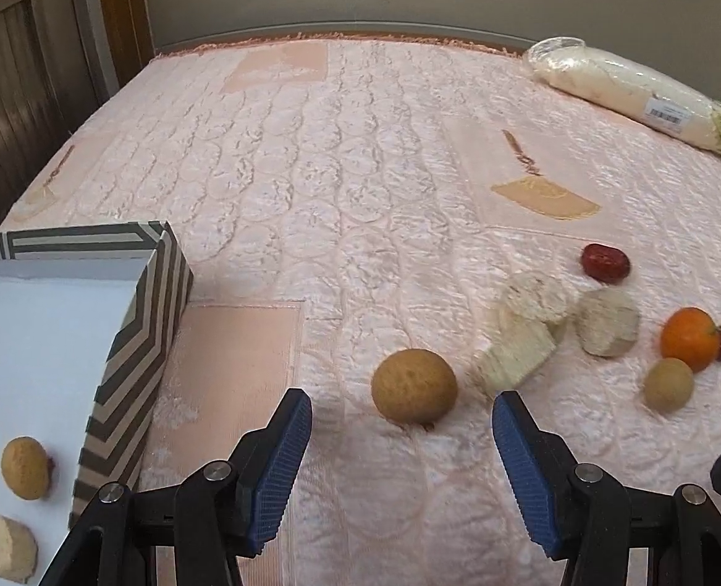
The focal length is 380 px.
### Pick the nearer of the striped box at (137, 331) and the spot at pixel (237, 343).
the striped box at (137, 331)

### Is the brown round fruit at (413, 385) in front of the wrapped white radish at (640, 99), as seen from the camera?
yes

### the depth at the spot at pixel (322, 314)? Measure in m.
0.158 m

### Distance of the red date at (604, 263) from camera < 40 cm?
yes

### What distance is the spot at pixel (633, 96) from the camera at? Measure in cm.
28.4 cm

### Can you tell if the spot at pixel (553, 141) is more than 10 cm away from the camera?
yes

